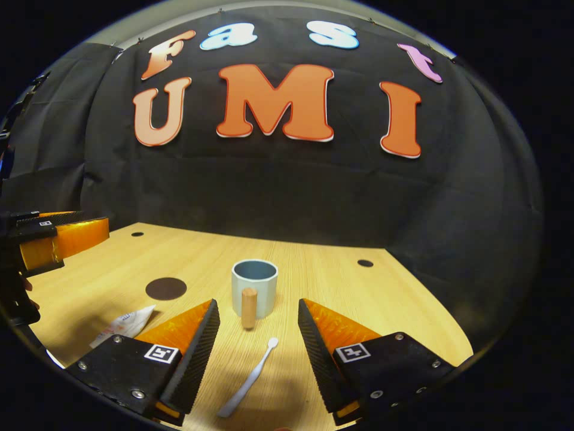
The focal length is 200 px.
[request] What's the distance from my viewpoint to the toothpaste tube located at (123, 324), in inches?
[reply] The distance between the lens and the toothpaste tube located at (123, 324) is 5.9in.
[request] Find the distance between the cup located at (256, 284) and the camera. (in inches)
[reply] The cup located at (256, 284) is at a depth of 9.2in.
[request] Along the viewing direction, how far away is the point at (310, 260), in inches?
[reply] Seen from the camera, the point at (310, 260) lies at a depth of 19.8in.
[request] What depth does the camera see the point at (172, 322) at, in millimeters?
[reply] Seen from the camera, the point at (172, 322) lies at a depth of 89mm.
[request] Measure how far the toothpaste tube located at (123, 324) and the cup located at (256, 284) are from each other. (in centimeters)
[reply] The cup located at (256, 284) lies at a distance from the toothpaste tube located at (123, 324) of about 21.7cm.
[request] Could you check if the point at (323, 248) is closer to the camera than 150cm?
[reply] yes
